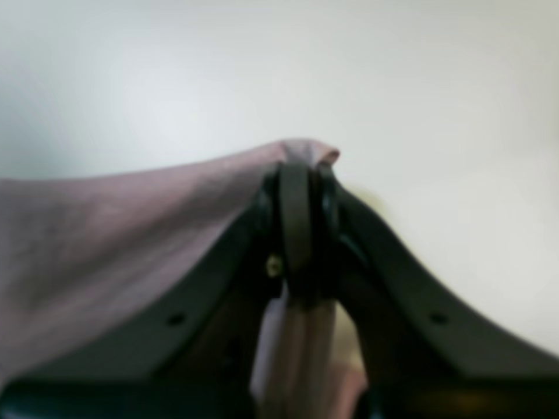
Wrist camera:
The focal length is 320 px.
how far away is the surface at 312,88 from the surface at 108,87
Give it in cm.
10.1 cm.
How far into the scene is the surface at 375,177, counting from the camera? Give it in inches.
5.4 in.
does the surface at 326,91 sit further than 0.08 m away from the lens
Yes.
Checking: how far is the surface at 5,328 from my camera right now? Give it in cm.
15.4 cm.
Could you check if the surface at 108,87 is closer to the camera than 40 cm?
Yes.
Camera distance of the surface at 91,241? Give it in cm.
15.0 cm.
